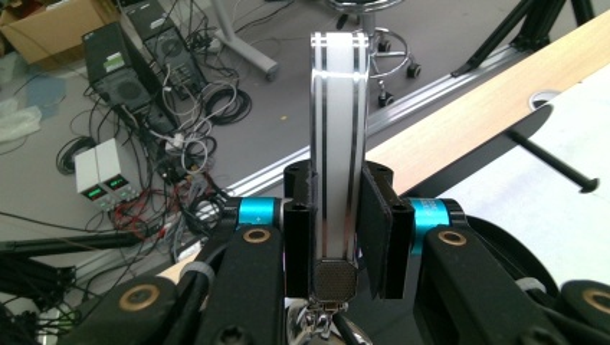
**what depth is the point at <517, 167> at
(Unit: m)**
Approximately 0.35m

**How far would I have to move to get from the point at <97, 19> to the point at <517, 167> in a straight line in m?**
Approximately 2.19m

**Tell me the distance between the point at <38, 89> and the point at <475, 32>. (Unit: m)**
Approximately 2.41m

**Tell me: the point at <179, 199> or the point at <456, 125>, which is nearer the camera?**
The point at <456, 125>

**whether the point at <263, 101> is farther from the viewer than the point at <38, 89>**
No

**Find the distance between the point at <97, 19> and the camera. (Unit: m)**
Approximately 1.77m

